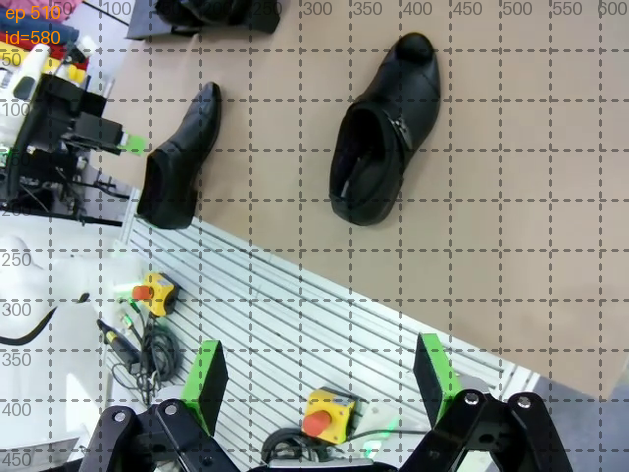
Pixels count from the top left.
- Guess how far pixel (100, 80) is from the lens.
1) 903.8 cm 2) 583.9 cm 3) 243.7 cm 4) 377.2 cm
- 3)
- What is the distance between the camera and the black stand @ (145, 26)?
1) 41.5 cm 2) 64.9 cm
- 2)
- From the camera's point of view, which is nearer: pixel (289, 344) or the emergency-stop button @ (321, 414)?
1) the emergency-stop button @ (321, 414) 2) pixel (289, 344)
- 1)
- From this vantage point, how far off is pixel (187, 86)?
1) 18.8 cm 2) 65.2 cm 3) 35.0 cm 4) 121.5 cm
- 2)
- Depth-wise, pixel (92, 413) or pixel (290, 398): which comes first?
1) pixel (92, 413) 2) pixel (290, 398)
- 2)
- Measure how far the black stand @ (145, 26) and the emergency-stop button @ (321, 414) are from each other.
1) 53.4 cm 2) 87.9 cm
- 2)
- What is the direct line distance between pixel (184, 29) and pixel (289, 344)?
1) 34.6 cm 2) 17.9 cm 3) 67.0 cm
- 3)
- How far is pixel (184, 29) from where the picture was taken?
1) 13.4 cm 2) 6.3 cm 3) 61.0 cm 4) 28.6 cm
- 3)
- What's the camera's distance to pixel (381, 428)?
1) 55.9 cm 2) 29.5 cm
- 1)
